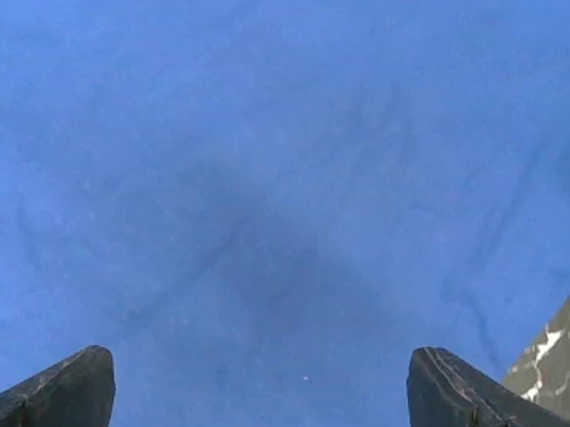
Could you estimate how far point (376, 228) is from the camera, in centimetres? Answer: The depth is 29.3 centimeters.
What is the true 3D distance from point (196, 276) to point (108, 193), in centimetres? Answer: approx 5.5 centimeters
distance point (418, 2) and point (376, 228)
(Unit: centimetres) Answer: ~10.3 centimeters
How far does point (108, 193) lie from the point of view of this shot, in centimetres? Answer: I'd say 29.1 centimeters.
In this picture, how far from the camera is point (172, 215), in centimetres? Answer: Looks like 29.2 centimeters.
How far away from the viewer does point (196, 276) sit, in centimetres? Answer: It's about 29.1 centimeters away.
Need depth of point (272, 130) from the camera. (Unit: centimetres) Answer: Roughly 29.3 centimeters.
